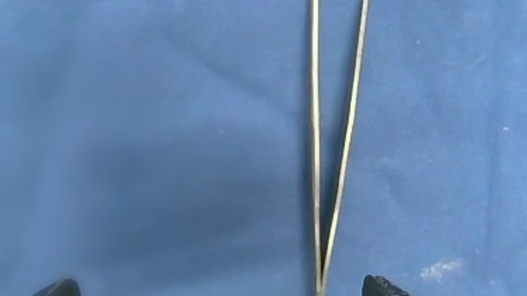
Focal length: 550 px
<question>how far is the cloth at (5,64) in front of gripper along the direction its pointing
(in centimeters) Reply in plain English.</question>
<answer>The cloth at (5,64) lies ahead of the gripper tips, along the gripper axis, by 5.6 cm.</answer>
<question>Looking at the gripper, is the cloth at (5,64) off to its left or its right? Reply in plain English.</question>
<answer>The cloth at (5,64) is positioned to the gripper's left.</answer>
